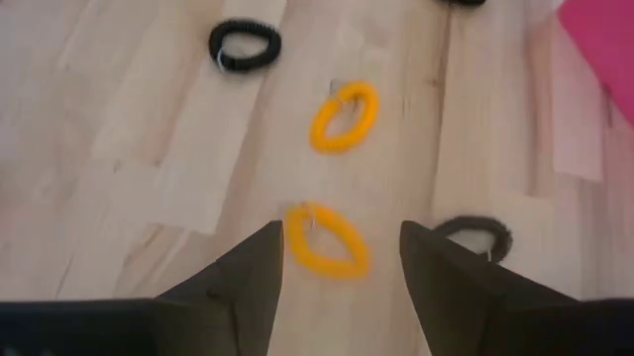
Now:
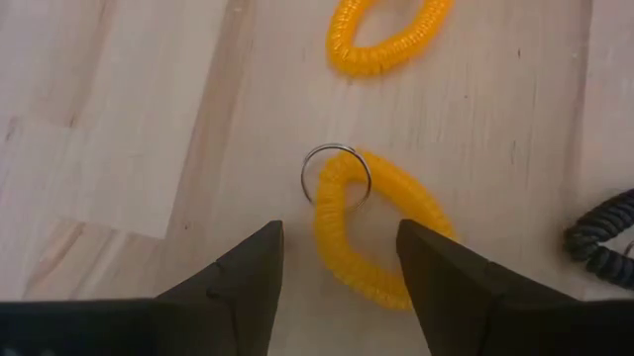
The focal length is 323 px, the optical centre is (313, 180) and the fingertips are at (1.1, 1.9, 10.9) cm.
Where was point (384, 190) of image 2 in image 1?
[323, 223]
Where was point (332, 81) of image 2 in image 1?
[311, 152]
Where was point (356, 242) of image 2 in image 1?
[316, 248]
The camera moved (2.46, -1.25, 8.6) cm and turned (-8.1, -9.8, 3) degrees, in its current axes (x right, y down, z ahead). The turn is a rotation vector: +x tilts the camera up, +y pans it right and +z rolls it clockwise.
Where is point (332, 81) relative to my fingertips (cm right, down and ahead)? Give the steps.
In image 1: (311, 152)
Lens distortion: small
With the camera's turn undone = (311, 152) rotated by (8.1, 9.8, -3) degrees = (365, 103)
Shift in x = 365 − 332 = 33 px
Pixels from centre = 365 − 313 = 52 px
Depth = (focal length × move right − pixels from centre × move ahead) ÷ shift = (323 × 2.46 − 52 × 8.6) ÷ 33 = (794.58 − 447.2) ÷ 33 = 347.38 ÷ 33 = 10.5 cm
Right of the camera = (x − centre x) × depth ÷ focal length = (332 − 313) × 10.5 ÷ 323 = 0.6 cm
Down from the camera = (y − centre y) × depth ÷ focal length = (81 − 180) × 10.5 ÷ 323 = -3.2 cm
From the fingertips = (right, down, depth) − fingertips = (0.6, -3.2, 10.5) − (1.1, 1.9, 10.9) = (-0.5, -5.1, -0.4) cm
If I closed now, would that point be between the fingertips? no
